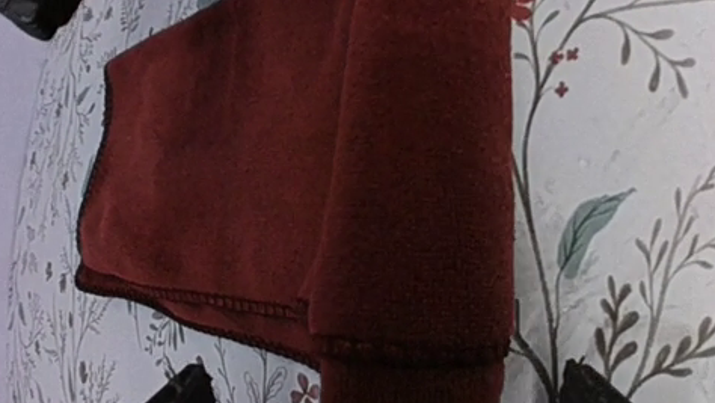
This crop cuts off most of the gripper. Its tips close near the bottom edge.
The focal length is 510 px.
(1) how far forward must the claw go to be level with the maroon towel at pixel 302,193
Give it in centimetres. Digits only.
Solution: 7.8
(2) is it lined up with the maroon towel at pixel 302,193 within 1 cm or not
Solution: no
